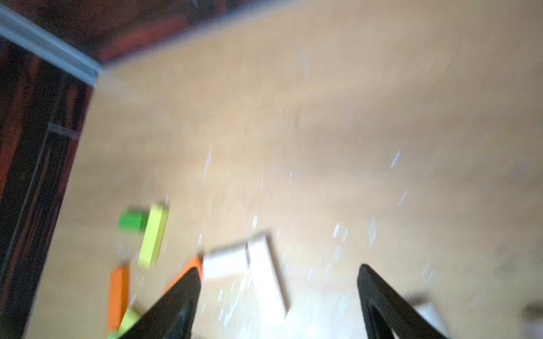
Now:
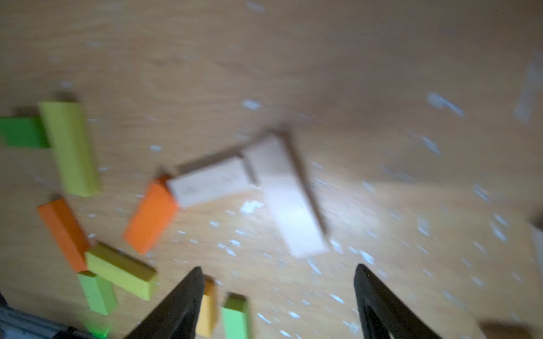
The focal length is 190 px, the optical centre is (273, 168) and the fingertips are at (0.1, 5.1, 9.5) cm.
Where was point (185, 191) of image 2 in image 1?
[210, 268]
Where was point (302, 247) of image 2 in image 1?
[271, 315]
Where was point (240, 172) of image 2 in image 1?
[242, 258]
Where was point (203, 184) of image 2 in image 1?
[222, 264]
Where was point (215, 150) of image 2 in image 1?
[232, 243]
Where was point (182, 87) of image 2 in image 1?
[223, 209]
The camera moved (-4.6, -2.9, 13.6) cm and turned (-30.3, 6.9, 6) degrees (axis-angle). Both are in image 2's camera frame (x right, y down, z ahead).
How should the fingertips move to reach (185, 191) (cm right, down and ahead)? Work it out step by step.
In image 1: (210, 268)
Lens distortion: small, but non-square pixels can throw off triangulation
Depth ≈ 16.5 cm
Right of the camera = (x - centre x) · depth / focal length = (185 - 273) · 16.5 / 190 = -7.6 cm
Down from the camera = (y - centre y) · depth / focal length = (191 - 168) · 16.5 / 190 = 2.0 cm
From the fingertips = (right, down, depth) - fingertips = (-7.6, 2.0, 16.5) - (0.1, 5.1, 9.5) = (-7.7, -3.1, 7.0) cm
Between the fingers? no
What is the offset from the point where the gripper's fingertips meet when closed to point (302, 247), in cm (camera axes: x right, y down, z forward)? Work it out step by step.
In image 1: (271, 315)
Lens distortion: small, but non-square pixels can throw off triangulation
Depth ≈ 15.1 cm
Right of the camera ≈ 2.3 cm
Down from the camera ≈ 5.8 cm
From the fingertips = (right, down, depth) - fingertips = (2.3, 5.8, 15.1) - (0.1, 5.1, 9.5) = (2.2, 0.7, 5.6) cm
Between the fingers? no
